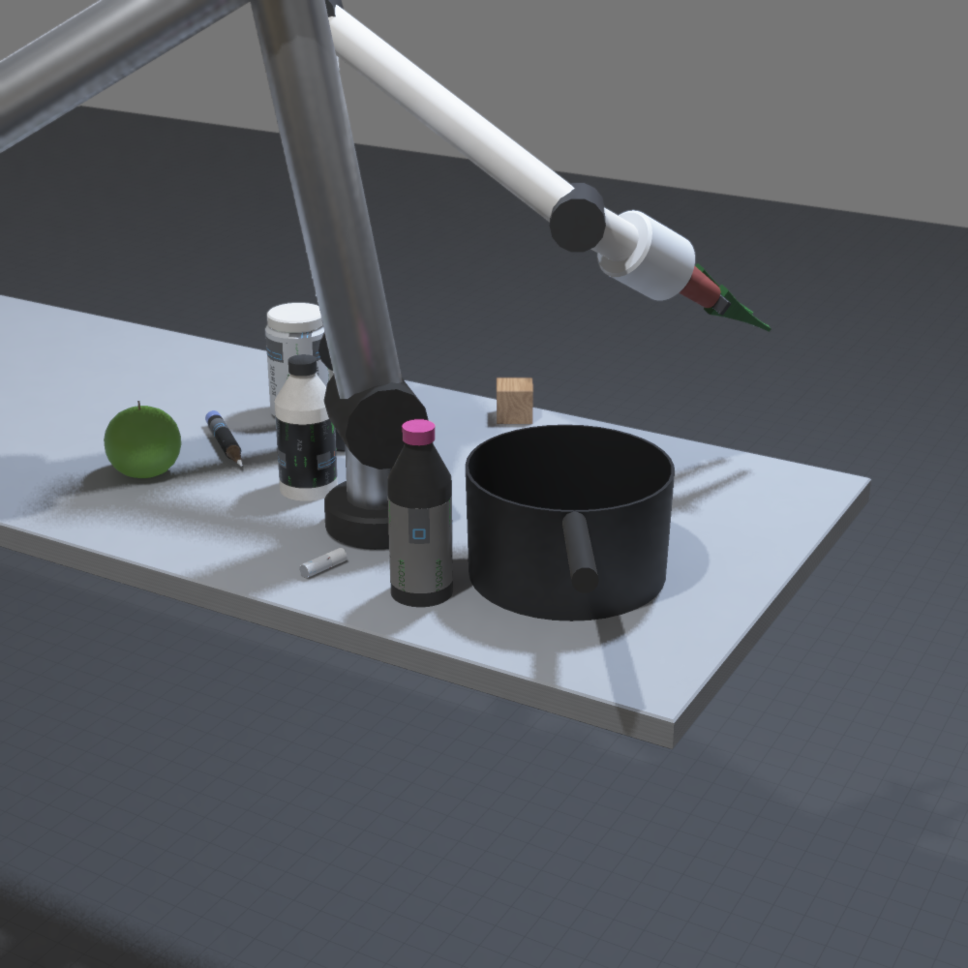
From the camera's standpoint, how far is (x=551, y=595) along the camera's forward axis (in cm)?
150.9

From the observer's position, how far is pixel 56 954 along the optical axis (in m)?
2.39

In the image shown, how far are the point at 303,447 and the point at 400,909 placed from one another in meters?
1.02

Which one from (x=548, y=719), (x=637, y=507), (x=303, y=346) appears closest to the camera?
(x=637, y=507)

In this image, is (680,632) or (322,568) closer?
(680,632)

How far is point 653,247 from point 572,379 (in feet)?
9.30

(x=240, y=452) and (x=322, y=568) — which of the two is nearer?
(x=322, y=568)

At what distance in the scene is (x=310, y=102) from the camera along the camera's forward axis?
1.46 m

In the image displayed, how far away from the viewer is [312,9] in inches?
56.34

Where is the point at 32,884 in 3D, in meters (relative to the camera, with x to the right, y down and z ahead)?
(-0.701, 0.622, 2.533)

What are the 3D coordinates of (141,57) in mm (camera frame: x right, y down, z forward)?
(-299, -373, 1425)

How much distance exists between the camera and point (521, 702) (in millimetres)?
1443

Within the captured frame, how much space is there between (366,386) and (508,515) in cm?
21.1

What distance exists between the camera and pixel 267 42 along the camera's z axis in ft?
4.73

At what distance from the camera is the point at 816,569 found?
3465mm

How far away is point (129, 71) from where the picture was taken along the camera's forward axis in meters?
1.44

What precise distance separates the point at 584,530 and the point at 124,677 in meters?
1.86
